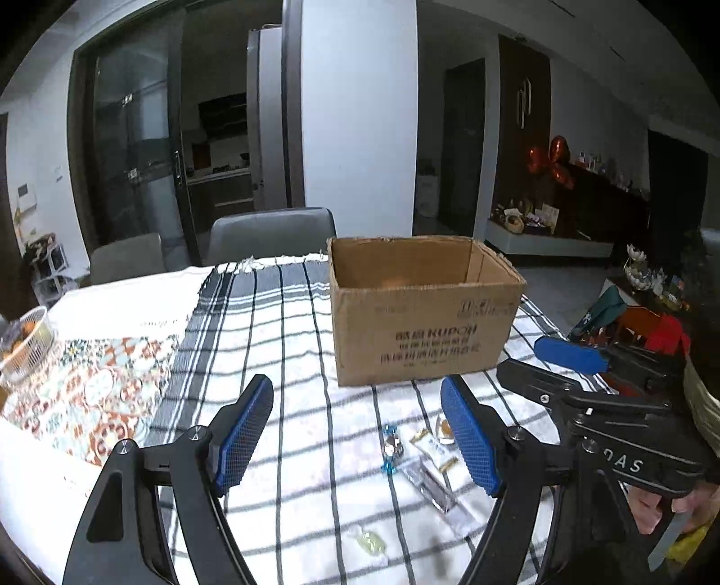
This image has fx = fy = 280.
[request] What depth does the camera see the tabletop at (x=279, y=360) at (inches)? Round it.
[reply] 16 in
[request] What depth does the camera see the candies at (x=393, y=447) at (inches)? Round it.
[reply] 10 in
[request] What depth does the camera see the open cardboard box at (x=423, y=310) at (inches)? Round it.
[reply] 11 in
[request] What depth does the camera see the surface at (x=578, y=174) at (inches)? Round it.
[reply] 77 in
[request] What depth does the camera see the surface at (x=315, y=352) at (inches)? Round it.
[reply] 16 in
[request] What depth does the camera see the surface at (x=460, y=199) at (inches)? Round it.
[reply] 113 in
